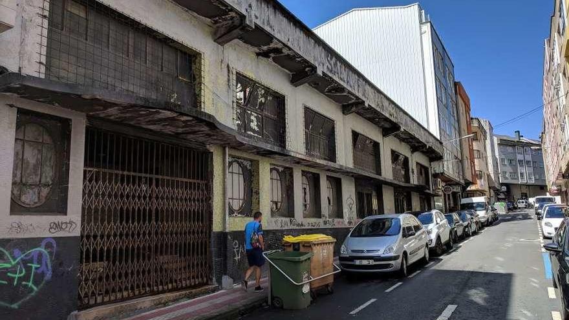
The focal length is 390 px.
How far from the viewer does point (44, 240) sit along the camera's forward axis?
607 cm

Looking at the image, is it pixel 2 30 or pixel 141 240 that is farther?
pixel 141 240

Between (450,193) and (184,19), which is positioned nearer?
(184,19)

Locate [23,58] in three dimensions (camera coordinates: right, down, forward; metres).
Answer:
(-4.02, -1.56, 5.99)

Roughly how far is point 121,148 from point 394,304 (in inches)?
246

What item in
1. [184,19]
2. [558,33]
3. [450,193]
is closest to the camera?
[184,19]

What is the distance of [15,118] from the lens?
19.2 feet

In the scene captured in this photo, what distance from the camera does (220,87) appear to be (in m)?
10.2

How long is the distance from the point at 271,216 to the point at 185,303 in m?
4.46

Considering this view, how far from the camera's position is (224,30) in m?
10.1

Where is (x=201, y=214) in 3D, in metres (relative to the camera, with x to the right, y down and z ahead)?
(-2.02, 1.32, 9.45)

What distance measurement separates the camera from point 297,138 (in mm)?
13570

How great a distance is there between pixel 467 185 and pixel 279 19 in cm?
4250

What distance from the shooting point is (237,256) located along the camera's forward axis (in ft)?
33.1

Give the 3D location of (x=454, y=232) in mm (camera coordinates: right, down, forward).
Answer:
(8149, 3477, 18672)

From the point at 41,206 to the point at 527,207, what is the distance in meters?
87.7

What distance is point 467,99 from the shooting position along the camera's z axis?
5244 cm

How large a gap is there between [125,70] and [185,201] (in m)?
3.14

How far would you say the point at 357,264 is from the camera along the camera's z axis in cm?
1038

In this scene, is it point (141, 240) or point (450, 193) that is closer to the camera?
point (141, 240)

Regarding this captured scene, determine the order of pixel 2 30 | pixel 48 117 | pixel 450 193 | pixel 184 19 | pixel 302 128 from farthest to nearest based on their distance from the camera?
pixel 450 193 > pixel 302 128 > pixel 184 19 > pixel 48 117 > pixel 2 30

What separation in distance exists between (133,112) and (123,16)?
235cm

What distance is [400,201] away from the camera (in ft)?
80.4
